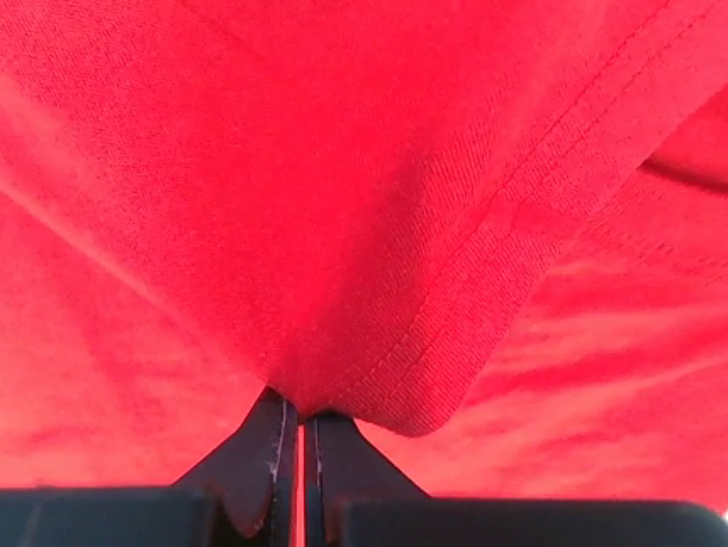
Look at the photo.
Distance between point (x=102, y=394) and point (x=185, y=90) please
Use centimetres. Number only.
10.6
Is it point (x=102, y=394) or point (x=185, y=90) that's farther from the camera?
point (x=102, y=394)
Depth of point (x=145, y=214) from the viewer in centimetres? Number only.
15.4
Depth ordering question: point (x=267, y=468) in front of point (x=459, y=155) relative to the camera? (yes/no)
yes
